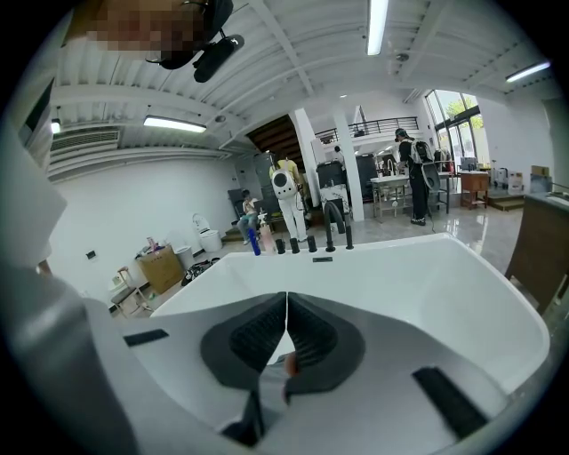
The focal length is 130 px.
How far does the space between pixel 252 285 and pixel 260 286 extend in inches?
2.88

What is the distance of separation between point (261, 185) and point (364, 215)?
2.612 meters

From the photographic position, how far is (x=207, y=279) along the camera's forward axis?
2.555ft

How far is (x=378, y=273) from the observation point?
608 millimetres

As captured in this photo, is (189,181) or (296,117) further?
(189,181)

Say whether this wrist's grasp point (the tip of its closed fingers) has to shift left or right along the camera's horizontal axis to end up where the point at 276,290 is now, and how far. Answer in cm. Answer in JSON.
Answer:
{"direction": "left", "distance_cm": 7.0}

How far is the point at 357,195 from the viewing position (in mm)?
2452

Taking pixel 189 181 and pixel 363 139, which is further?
pixel 363 139

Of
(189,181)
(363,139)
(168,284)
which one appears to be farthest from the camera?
(363,139)

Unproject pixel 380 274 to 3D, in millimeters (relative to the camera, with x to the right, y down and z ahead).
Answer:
(483, 246, 605)

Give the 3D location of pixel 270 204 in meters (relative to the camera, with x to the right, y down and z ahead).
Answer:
(-0.439, -0.570, 3.309)

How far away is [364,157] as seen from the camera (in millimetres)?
2402

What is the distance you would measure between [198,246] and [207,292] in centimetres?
289.0

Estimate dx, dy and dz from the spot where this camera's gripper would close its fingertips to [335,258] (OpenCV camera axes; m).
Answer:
(0.256, 0.108, 0.568)

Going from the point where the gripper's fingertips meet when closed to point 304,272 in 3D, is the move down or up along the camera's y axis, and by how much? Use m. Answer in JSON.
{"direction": "down", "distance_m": 0.209}

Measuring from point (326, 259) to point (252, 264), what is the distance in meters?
0.494

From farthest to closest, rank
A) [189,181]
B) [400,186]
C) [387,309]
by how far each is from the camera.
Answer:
[189,181], [400,186], [387,309]

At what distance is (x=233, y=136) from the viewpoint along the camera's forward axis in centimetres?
286.6

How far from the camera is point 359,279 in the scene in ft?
2.138

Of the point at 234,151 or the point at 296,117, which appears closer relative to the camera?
the point at 296,117

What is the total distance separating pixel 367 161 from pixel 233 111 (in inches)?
119.78

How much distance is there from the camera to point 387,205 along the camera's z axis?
7.533ft

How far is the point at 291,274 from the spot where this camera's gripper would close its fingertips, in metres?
0.724

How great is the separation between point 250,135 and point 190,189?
2.165 m

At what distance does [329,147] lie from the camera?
676.8cm

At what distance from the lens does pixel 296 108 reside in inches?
92.10

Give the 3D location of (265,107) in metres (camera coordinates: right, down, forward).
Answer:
(-0.506, -2.651, 2.363)
